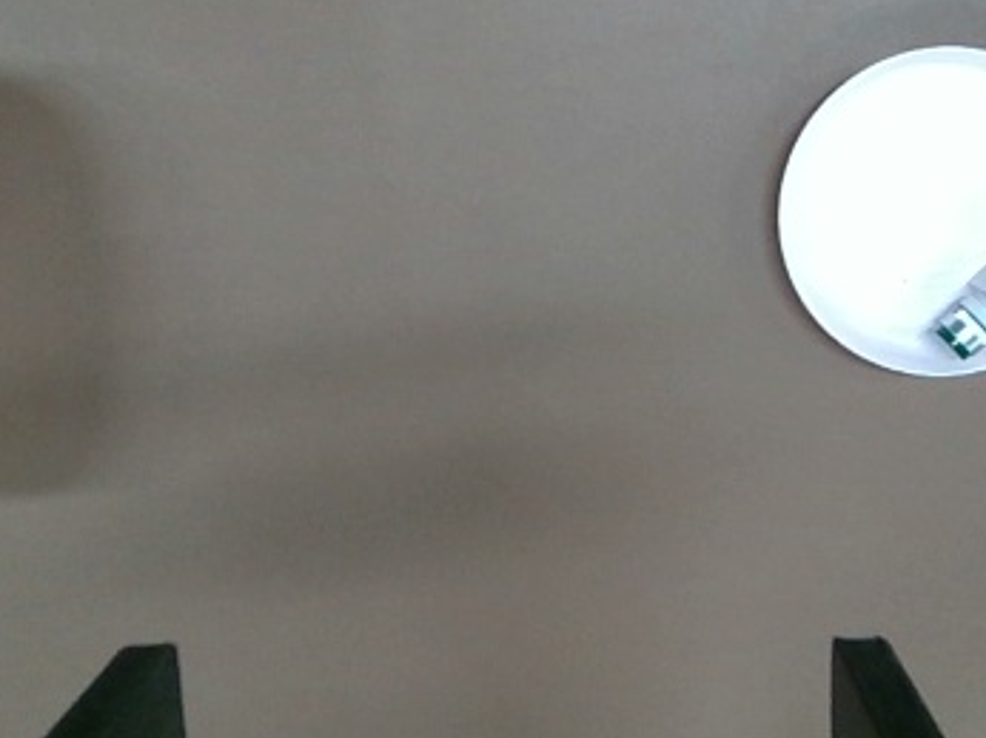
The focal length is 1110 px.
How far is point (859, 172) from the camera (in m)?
0.63
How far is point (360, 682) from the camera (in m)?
0.68
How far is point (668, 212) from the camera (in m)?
0.64
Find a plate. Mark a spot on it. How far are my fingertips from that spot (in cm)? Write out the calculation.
Where the fingertips would meet: at (506, 662), depth ≈ 16.4 cm
Plate: at (950, 155), depth ≈ 62.6 cm
Ahead = object depth - fingertip depth = 62.6 - 16.4 = 46.2 cm
Right of the fingertips ≈ 22.2 cm
Down from the fingertips ≈ -12.0 cm
Total distance = √(ahead² + right² + down²) = √(46.2² + 22.2² + (-12.0)²) = 52.6 cm
